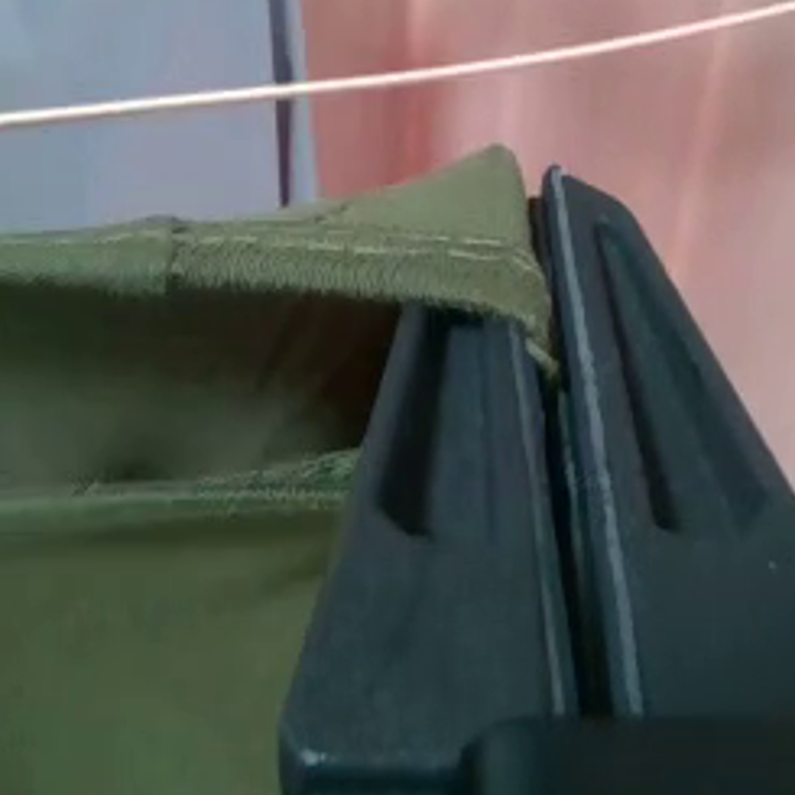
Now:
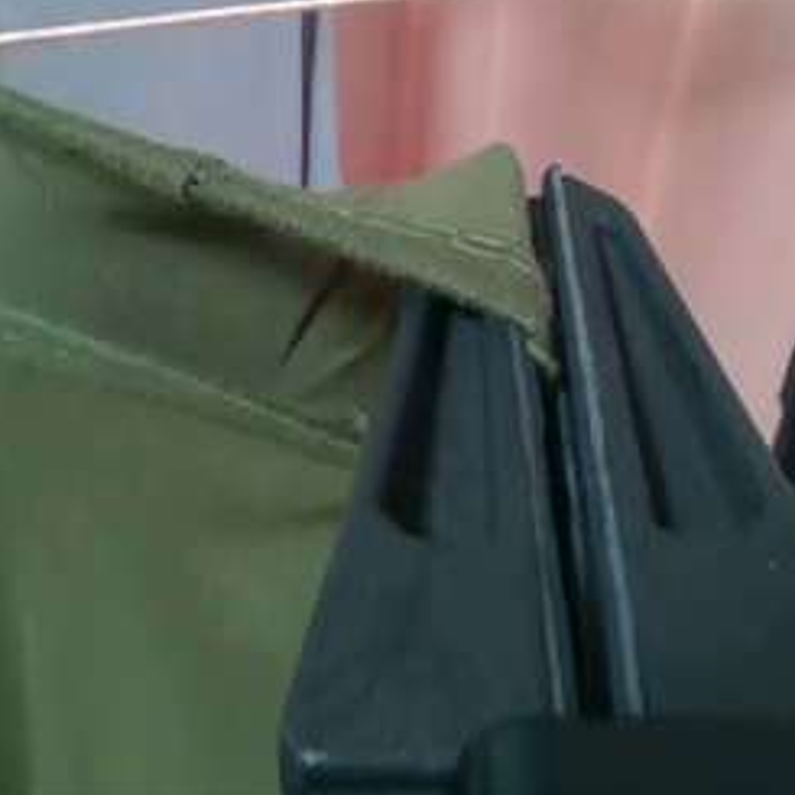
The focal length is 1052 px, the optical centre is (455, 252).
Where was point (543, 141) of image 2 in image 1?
hidden
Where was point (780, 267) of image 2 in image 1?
out of view
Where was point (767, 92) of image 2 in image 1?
out of view
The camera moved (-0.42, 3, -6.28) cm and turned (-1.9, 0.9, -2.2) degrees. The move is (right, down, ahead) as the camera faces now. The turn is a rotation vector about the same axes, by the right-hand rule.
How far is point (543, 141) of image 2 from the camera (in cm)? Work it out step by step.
Match in image 1: hidden, so can't triangulate
Estimated depth ≈ 74.1 cm
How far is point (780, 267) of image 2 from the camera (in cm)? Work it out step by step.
Match in image 1: out of view, so can't triangulate
Estimated depth ≈ 73.2 cm
